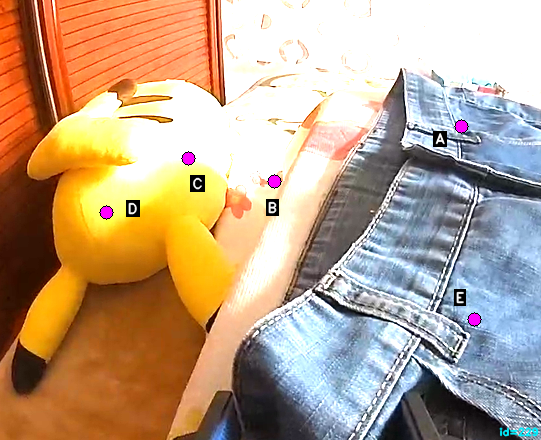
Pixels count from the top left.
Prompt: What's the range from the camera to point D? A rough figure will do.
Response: The camera's distance to point D comes out to 40 centimeters.

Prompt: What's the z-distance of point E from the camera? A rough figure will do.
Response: The z-distance from the camera to point E is 13 centimeters.

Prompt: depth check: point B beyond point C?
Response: yes

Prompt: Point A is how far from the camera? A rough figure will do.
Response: Measured from the camera, point A is 31 centimeters away.

